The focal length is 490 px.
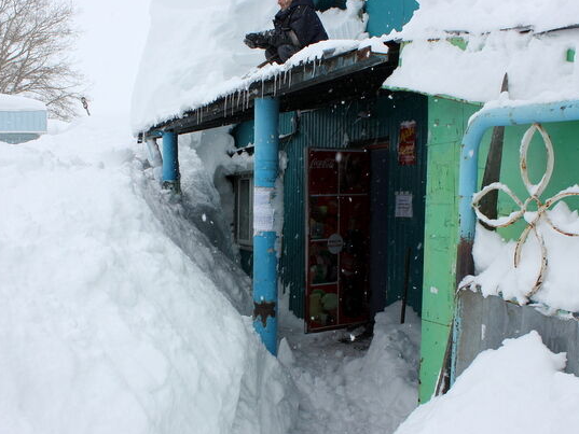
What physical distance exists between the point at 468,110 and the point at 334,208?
355 cm

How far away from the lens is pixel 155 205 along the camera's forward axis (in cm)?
696

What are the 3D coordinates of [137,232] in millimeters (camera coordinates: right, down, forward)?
(-1418, 142, 4493)

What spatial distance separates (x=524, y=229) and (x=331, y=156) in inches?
174

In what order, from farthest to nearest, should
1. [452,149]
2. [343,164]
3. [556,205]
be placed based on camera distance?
[343,164] → [452,149] → [556,205]

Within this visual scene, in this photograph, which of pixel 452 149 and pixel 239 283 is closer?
pixel 452 149

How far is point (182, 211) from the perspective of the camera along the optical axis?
8.75m

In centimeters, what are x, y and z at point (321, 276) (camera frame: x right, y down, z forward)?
(46, 86, 704)

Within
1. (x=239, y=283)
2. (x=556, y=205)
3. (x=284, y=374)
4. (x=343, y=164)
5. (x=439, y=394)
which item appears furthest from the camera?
(x=239, y=283)

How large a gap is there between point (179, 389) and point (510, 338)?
2114 mm

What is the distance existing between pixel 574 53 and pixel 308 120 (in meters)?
5.82

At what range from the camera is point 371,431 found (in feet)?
15.1

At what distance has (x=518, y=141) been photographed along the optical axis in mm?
2943

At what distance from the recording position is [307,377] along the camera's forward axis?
17.8 feet

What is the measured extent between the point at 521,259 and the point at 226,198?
837 centimetres

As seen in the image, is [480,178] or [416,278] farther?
[416,278]

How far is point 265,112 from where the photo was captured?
5.12 metres

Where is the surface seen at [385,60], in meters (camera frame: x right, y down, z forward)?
(0.70, -1.15, 3.70)

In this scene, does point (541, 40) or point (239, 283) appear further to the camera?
point (239, 283)

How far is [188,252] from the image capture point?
278 inches

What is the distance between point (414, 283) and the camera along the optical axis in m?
6.47

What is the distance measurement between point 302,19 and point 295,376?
160 inches

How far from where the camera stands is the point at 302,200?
8293 mm
